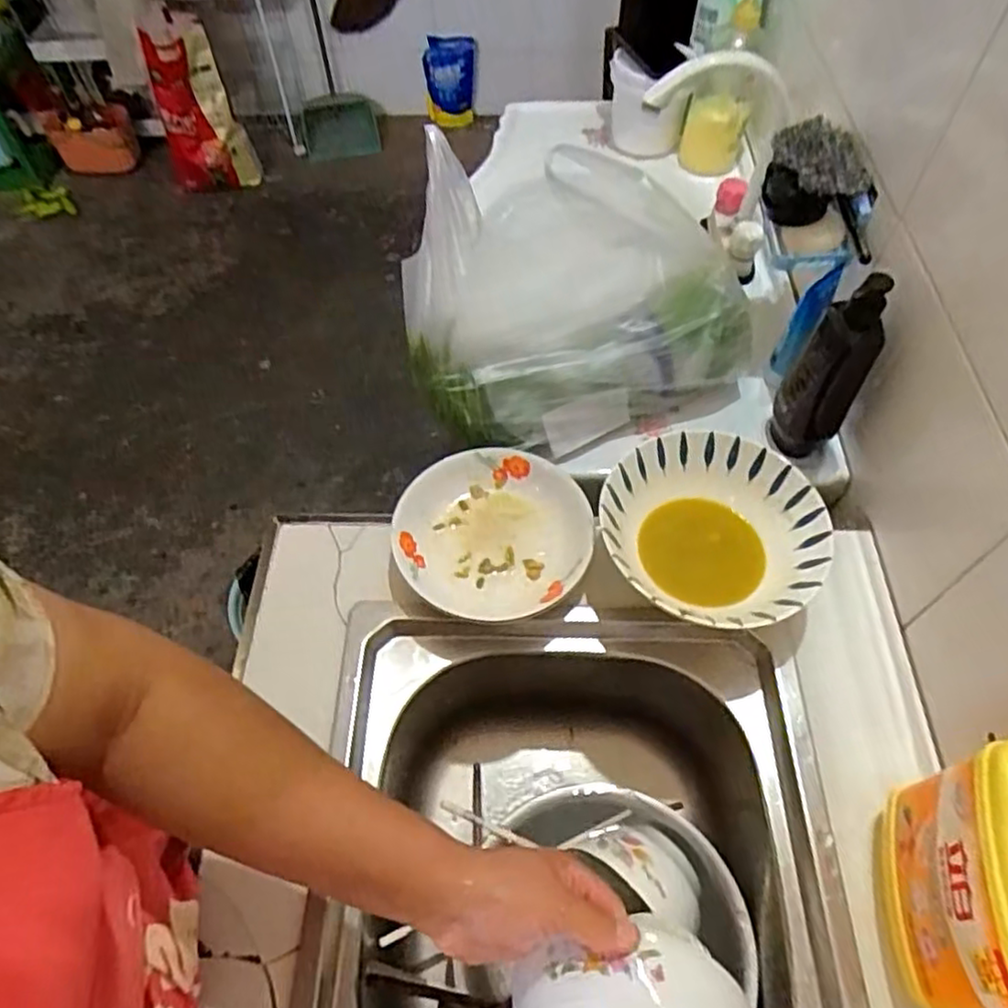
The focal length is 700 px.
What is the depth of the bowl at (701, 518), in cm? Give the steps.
Opposite edges: (600, 528), (833, 528)
Real size ≈ 21.8 cm
Size in pixels = 833 - 600 = 233 px
Depth = focal length · real size / size in pixels = 700 · 21.8 / 233 = 65.5 cm
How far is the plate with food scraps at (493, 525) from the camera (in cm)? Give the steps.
Opposite edges: (390, 536), (595, 536)
Real size ≈ 19.8 cm
Size in pixels = 595 - 390 = 205 px
Depth = focal length · real size / size in pixels = 700 · 19.8 / 205 = 67.6 cm
